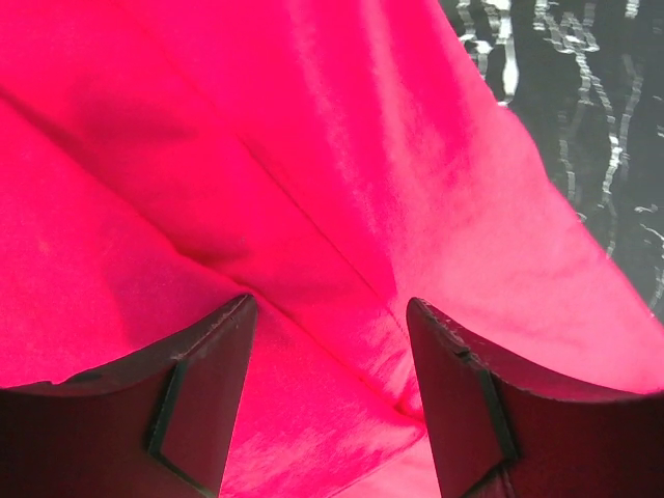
Q1. What's the depth to the spot at (616, 341), in cm? Digits only.
A1. 22.6

Q2. What's the z-distance of the spot at (119, 482) from the camera, in cm? Digits only.
A2. 6.6

Q3. nearer the camera? the spot at (602, 284) or the spot at (357, 164)
A3. spot at (357, 164)

Q4. How far is the spot at (544, 278) from where the picture was taken, in cm? Digits only.
A4. 19.5

Q5. Let me know the depth of the spot at (440, 223). Report lengths in cm. Digits only.
A5. 16.4

Q6. How far apart are the spot at (608, 143) and the spot at (544, 278) in real space, point to point, in cm? Digits only.
A6. 6.9

Q7. How far is the spot at (440, 223) to the spot at (119, 482), in cm? Digits only.
A7. 13.5

Q8. What's the range from the camera to the spot at (608, 143), in cm? Digits only.
A8. 18.7

